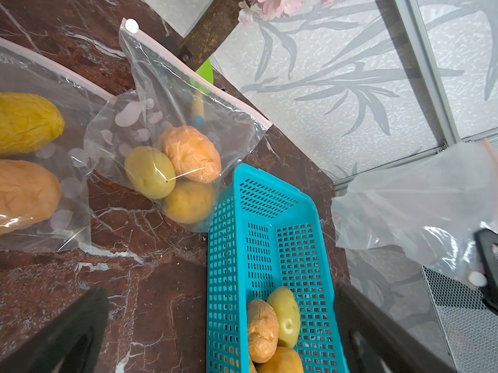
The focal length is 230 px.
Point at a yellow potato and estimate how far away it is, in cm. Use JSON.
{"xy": [148, 165], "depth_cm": 28.1}
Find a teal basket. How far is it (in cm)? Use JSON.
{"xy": [266, 243], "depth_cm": 50.8}
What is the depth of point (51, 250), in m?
0.249
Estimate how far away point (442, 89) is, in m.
0.579
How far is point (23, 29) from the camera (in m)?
0.305
